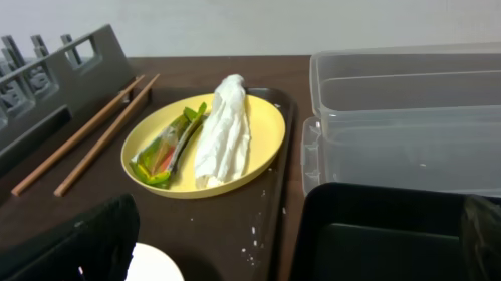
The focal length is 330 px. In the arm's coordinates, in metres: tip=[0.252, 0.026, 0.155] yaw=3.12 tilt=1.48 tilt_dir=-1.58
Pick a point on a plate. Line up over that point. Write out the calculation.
Plate: at (267, 124)
Spot straight below the gripper: below the image
Gap right in the image ≈ -0.050 m
Gap up in the image ≈ 0.272 m
Image right, in the arm's axes = (cos(yaw), sin(yaw)) = (cos(3.12), sin(3.12)) = (-1.000, 0.022)
Image up, in the arm's axes = (-sin(yaw), cos(yaw)) = (-0.022, -1.000)
Move = gap right × image right + gap up × image up = -0.050 × (-1.000, 0.022) + 0.272 × (-0.022, -1.000) = (0.044, -0.273) m
Goal = tip + move = (0.252, 0.026) + (0.044, -0.273) = (0.296, -0.247) m
Length of the move = √(0.044² + (-0.273)²) = 0.277 m
Lined up to begin with (within 0.02 m)? 0.277 ≥ 0.02, so no
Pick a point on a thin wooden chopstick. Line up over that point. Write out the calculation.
Thin wooden chopstick: at (129, 110)
Spot straight below the gripper: below the image
Gap right in the image ≈ -0.247 m
Gap up in the image ≈ 0.318 m
Image right, in the arm's axes = (cos(yaw), sin(yaw)) = (cos(3.12), sin(3.12)) = (-1.000, 0.022)
Image up, in the arm's axes = (-sin(yaw), cos(yaw)) = (-0.022, -1.000)
Move = gap right × image right + gap up × image up = -0.247 × (-1.000, 0.022) + 0.318 × (-0.022, -1.000) = (0.240, -0.323) m
Goal = tip + move = (0.252, 0.026) + (0.240, -0.323) = (0.492, -0.297) m
Length of the move = √(0.240² + (-0.323)²) = 0.402 m
Lined up to begin with (within 0.02 m)? 0.402 ≥ 0.02, so no
